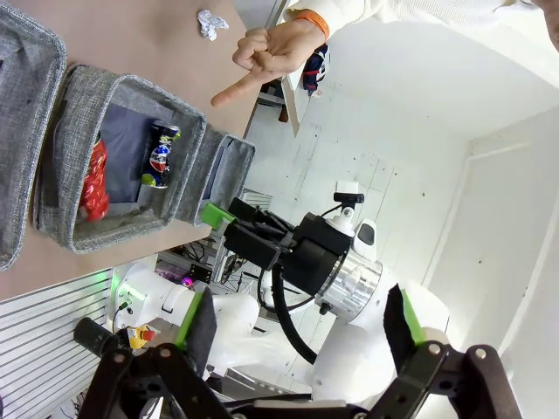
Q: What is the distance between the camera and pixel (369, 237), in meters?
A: 0.394 meters
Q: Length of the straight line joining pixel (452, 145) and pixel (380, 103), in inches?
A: 39.9 inches
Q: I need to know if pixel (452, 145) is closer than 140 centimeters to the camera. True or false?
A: False
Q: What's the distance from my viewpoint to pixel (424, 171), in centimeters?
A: 348.7 centimeters
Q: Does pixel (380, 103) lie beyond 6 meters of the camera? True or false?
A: False
